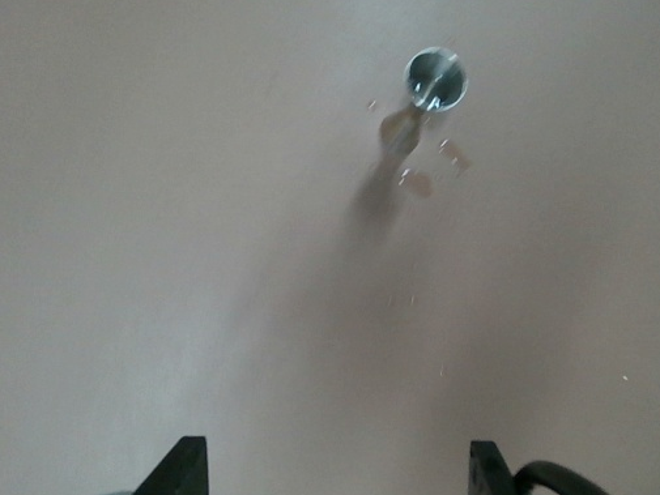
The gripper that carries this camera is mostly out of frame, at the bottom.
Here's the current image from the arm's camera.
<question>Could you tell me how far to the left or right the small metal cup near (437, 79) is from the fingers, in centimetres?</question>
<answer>6.2 cm to the right</answer>
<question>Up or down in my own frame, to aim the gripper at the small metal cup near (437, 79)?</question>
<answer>up</answer>
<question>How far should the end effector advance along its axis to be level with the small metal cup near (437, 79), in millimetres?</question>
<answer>243 mm</answer>
